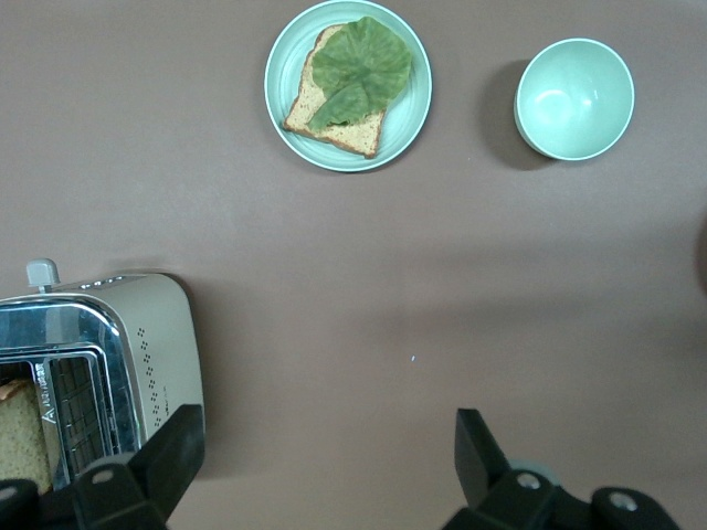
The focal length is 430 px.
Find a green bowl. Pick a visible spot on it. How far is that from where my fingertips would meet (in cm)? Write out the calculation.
Where the fingertips would meet: pixel (330, 431), depth: about 16.4 cm
Green bowl: pixel (576, 88), depth: about 51.4 cm
Forward = object depth - fingertip depth = 51.4 - 16.4 = 35.0 cm
Right of the fingertips: about 27.6 cm
Down from the fingertips: about -28.2 cm
Straight-line distance = sqrt(forward^2 + right^2 + down^2) = sqrt(35.0^2 + 27.6^2 + (-28.2)^2) = 52.7 cm
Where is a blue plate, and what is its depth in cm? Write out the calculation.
Pixel: (405, 115)
Edge pixels: (264, 86), (431, 86)
Span in pixels = 431 - 264 = 167 px
True span: about 20.1 cm
Distance = focal length * true span / span in pixels = 430 * 20.1 / 167 = 51.8 cm
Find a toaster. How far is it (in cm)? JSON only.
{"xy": [106, 345], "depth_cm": 38.1}
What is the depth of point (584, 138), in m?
0.514
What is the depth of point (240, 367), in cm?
56.5
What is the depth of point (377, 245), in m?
0.551
